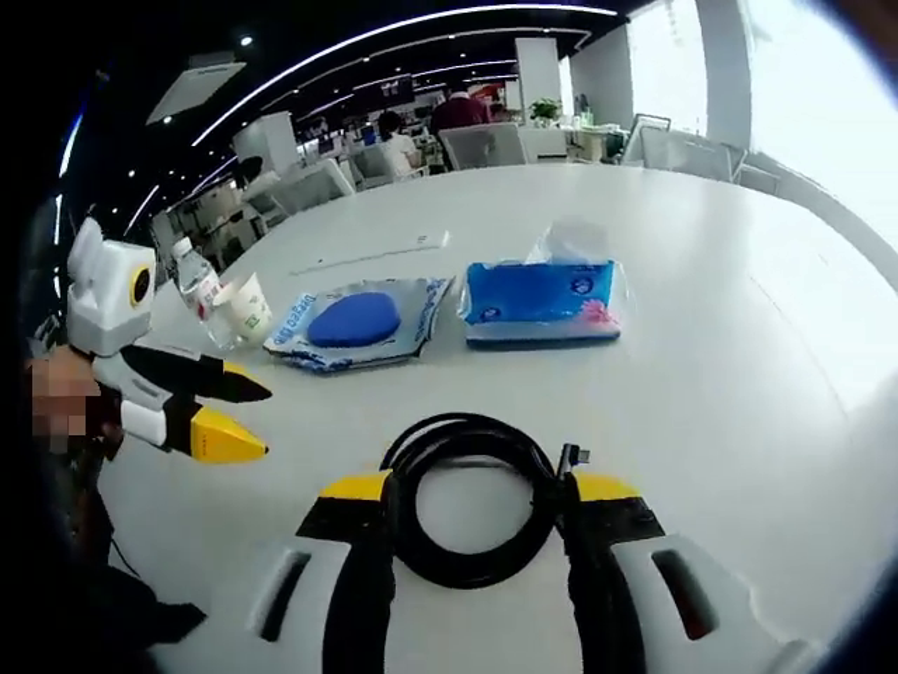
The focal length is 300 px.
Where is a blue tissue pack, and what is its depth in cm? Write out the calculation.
Location: (515, 302)
Edge pixels: (463, 302), (609, 301)
Span in pixels = √((609 - 463)² + (302 - 301)²) = 146 px
Physical span ≈ 13.3 cm
Depth = focal length × physical span / span in pixels = 300 × 13.3 / 146 = 27.3 cm
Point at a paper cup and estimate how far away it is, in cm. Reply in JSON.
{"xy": [242, 302], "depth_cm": 28.6}
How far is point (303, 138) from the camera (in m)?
2.908
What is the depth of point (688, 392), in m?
0.197
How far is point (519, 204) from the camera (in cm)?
53.7
